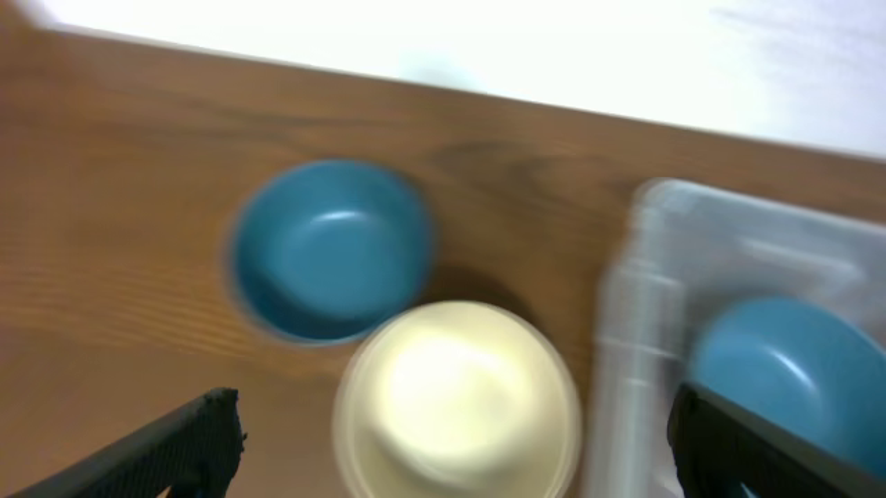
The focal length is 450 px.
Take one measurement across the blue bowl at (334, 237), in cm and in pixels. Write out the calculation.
Actual size ≈ 17.0 cm
Edges: (246, 306), (415, 193)
Size in pixels = √((415 - 246)² + (306 - 193)²) = 203 px
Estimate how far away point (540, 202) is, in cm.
47.6
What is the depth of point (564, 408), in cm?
33.7
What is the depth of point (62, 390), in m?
0.38
